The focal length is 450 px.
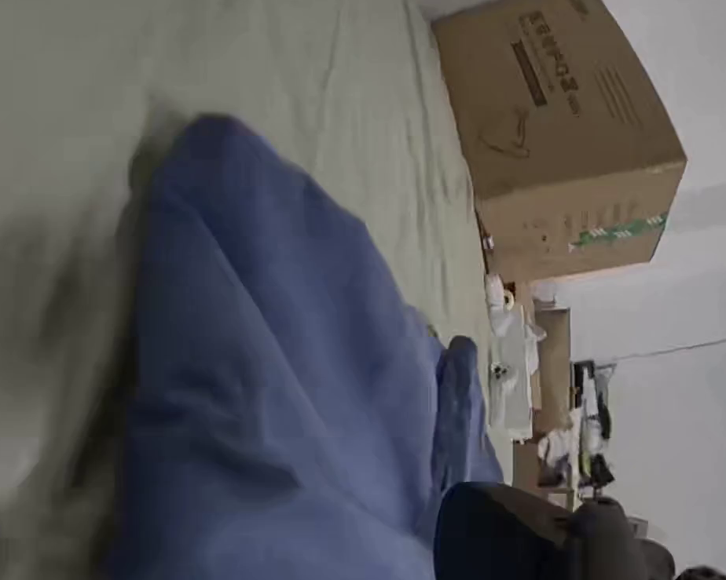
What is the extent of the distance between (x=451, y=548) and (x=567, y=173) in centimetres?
93.4

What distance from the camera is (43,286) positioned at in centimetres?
7.9

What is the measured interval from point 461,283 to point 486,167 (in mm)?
478

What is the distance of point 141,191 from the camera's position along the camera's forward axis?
110mm

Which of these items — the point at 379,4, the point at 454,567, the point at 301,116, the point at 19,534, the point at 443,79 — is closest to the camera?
the point at 19,534

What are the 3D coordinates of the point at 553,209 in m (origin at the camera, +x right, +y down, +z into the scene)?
(0.435, -0.171, 0.961)

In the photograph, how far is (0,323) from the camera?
0.222 feet

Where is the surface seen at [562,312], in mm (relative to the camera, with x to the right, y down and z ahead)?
(850, 92, 1808)

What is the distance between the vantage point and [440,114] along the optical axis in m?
0.70

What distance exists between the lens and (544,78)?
95.4 centimetres

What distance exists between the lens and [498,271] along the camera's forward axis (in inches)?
50.35

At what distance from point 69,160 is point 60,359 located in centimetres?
4.9

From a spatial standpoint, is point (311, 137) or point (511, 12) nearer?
point (311, 137)

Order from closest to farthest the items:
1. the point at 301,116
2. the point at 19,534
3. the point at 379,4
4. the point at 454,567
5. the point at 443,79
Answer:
the point at 19,534 → the point at 454,567 → the point at 301,116 → the point at 379,4 → the point at 443,79

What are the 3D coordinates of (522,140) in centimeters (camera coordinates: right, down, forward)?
(36.5, -31.7, 93.5)

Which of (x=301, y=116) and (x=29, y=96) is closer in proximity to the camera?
(x=29, y=96)

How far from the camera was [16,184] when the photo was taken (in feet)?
0.24

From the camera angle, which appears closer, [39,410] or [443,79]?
[39,410]

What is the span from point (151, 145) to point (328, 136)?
0.452 ft

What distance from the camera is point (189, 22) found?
0.14 m

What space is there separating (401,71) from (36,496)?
20.72 inches

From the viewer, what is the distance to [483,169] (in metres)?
0.95

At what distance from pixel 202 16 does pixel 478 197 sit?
852 mm
